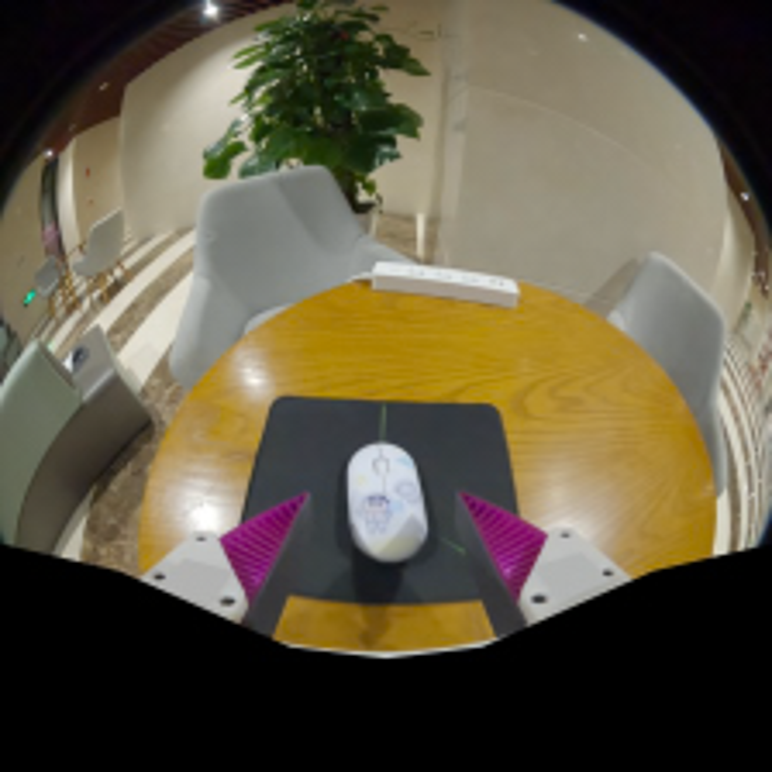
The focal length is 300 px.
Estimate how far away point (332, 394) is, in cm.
32.3
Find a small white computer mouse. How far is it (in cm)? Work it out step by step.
Location: (387, 511)
Endpoints: (349, 503), (422, 503)
Size in the image = 422 - 349 = 73 px
Physical size ≈ 5.6 cm
Distance from the camera = focal length × physical size / size in the image = 300 × 5.6 / 73 = 23.0 cm
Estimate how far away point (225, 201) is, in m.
0.72
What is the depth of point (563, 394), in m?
0.33
